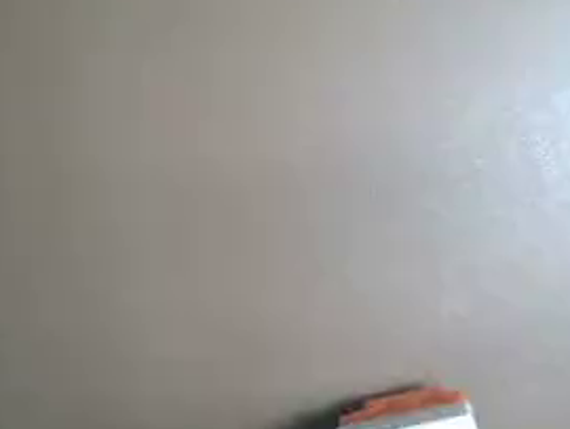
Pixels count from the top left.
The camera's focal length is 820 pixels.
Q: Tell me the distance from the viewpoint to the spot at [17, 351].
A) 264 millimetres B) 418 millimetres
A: A)
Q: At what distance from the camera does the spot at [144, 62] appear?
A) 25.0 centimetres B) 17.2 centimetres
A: A)
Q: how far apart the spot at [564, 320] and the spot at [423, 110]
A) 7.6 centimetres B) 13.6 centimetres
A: A)
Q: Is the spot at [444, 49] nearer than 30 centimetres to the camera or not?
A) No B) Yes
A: B)
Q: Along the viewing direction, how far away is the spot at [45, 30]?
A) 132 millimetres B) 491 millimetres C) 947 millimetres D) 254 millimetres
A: D)
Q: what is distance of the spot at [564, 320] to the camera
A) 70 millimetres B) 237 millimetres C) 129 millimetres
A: B)
